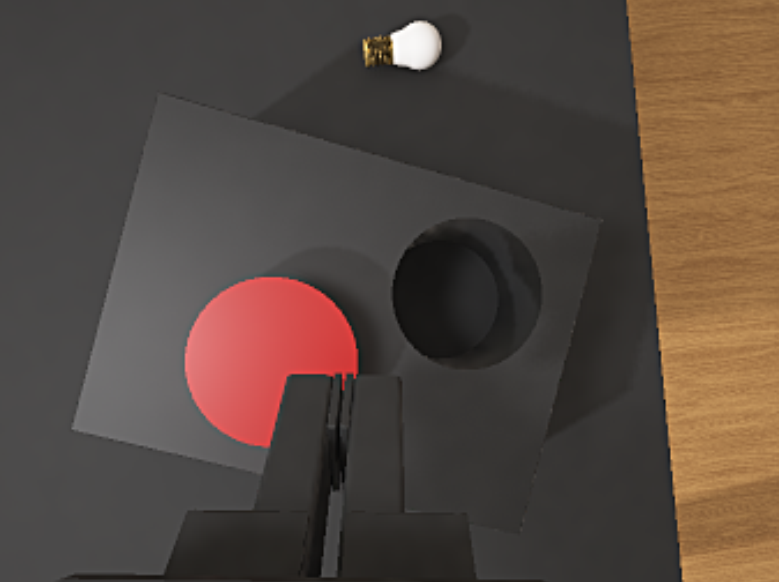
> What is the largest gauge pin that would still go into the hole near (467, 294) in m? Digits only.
0.053
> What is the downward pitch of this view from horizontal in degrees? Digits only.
84
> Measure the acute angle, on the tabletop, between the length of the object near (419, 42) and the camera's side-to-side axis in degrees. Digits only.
10
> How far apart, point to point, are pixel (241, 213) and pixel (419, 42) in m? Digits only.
0.116
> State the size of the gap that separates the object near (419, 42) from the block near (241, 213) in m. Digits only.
0.053
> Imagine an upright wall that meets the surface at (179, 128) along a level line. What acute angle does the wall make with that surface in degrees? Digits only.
90
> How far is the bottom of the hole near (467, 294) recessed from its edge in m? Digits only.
0.055
